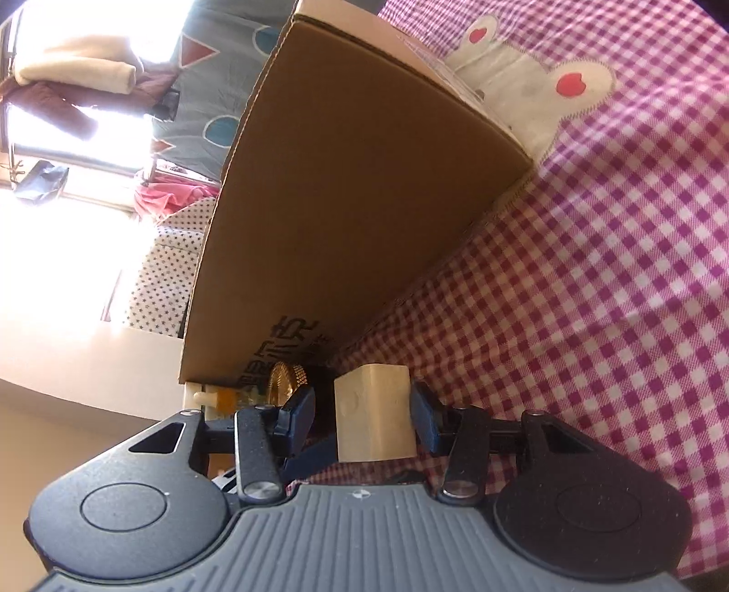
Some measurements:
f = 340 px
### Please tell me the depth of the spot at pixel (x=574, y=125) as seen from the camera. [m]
About 0.101 m.

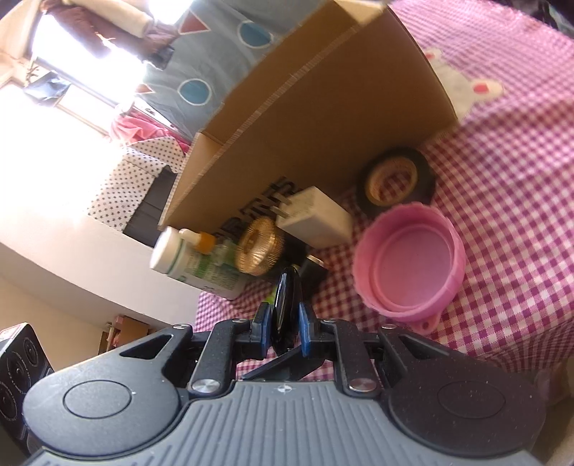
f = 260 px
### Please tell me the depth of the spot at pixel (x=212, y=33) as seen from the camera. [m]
About 1.102 m.

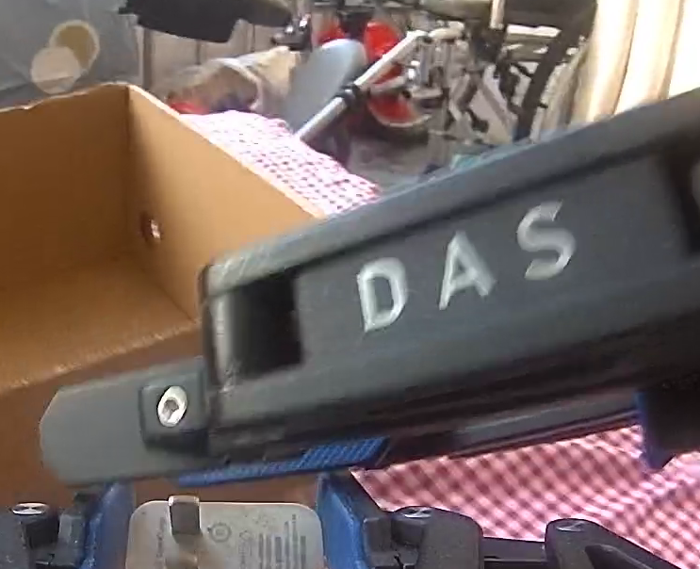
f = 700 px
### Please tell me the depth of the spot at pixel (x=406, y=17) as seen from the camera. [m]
About 1.420 m.

